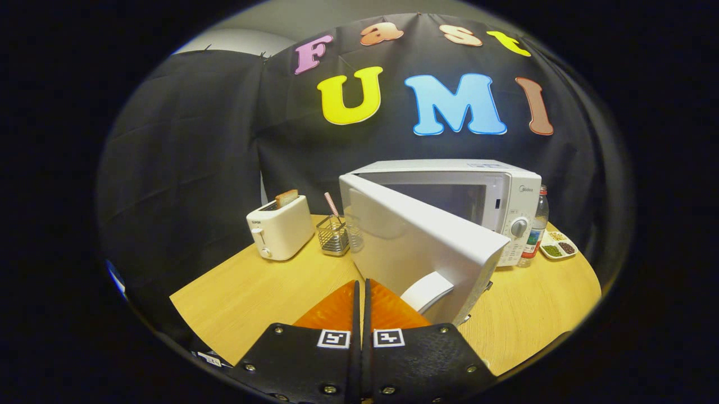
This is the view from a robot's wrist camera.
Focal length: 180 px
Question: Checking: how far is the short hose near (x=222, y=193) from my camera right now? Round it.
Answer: Short hose not visible

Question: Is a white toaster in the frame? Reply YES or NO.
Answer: YES

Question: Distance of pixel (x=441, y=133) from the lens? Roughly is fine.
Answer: 558 millimeters

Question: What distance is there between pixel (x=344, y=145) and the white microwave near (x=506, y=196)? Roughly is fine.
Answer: 626 millimeters

